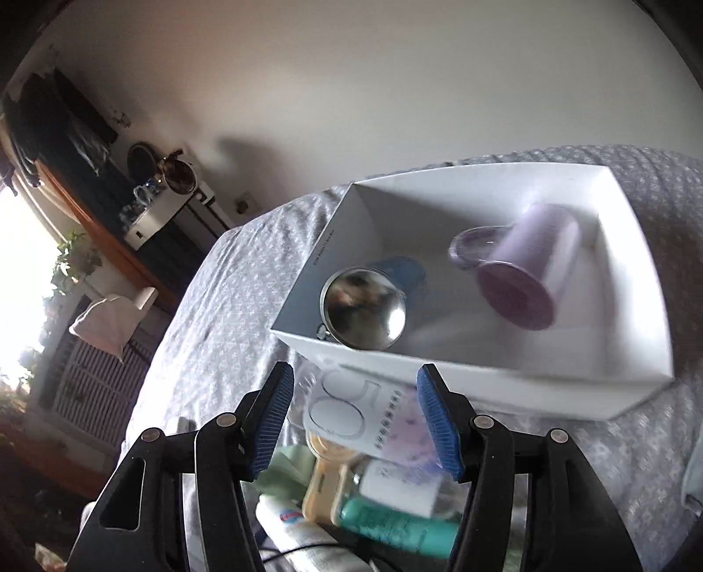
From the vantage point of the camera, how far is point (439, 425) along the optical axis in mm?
82

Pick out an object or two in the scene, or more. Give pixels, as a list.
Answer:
- clear bottle [298,402]
- teal bottle [396,523]
- lilac cup [523,273]
- white tube [298,533]
- white box [505,378]
- blue tin [373,303]

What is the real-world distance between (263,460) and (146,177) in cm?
183.6

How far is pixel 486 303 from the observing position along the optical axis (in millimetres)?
245

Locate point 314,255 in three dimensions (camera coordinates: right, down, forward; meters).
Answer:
(-0.035, -0.036, 0.244)

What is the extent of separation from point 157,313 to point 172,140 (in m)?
1.09

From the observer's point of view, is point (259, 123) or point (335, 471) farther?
point (259, 123)

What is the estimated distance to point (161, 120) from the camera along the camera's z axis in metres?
0.92

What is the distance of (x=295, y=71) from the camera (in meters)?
0.71

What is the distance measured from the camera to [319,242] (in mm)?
250

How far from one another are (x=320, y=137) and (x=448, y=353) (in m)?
0.99

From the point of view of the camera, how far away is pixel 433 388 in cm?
9.4

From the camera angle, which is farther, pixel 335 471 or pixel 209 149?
pixel 209 149

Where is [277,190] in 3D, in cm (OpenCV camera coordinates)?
(-36.9, -51.2, 122.2)

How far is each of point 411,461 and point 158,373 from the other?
57.7cm

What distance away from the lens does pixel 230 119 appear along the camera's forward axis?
0.92m

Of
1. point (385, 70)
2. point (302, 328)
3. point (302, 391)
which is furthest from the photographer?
point (385, 70)

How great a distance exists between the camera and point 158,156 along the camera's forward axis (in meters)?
1.13
